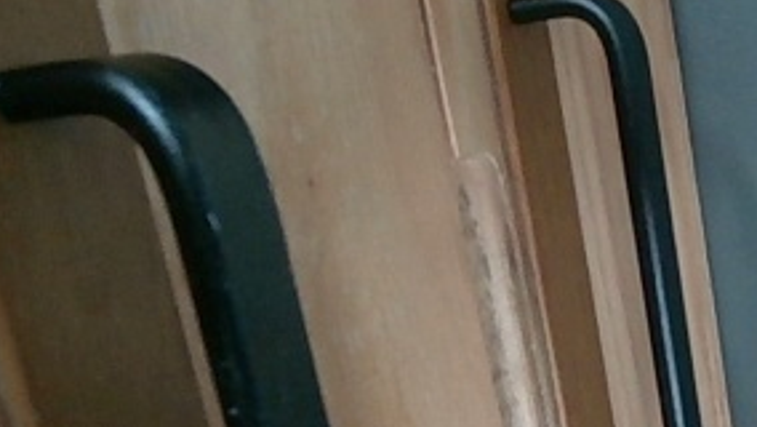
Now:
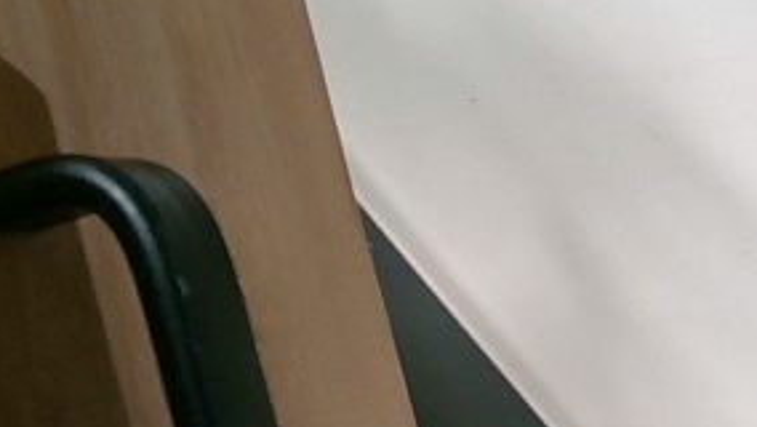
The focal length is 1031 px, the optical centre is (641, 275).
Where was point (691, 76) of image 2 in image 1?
out of view
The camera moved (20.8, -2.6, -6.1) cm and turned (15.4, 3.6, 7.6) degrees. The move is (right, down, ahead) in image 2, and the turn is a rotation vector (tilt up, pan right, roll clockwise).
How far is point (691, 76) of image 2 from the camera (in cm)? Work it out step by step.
Same point in image 1: out of view, so can't triangulate
Estimated depth ≈ 38.0 cm
